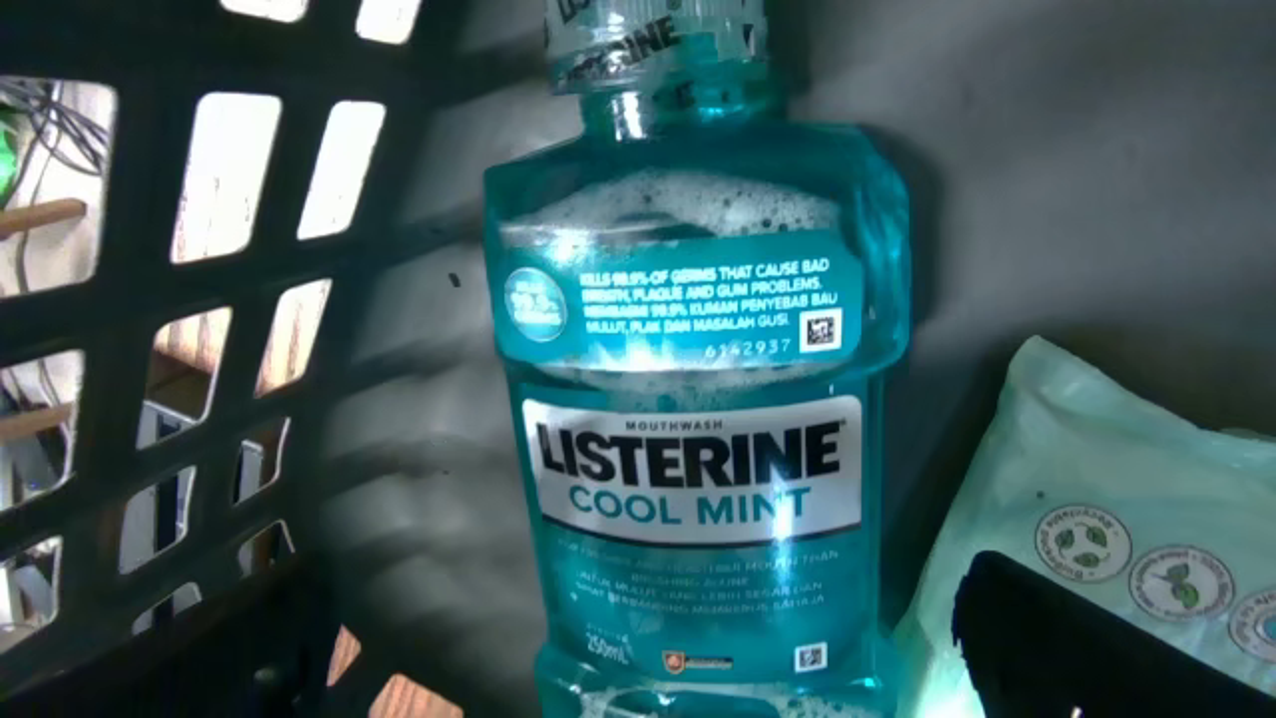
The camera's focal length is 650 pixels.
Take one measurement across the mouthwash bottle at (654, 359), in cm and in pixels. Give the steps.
Actual size ≈ 6.2 cm
Endpoints: (505, 359), (896, 359)
Apparent size = 896 − 505 = 391 px
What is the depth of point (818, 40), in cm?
11.0
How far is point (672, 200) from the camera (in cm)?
8.7
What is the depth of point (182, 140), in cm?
7.9
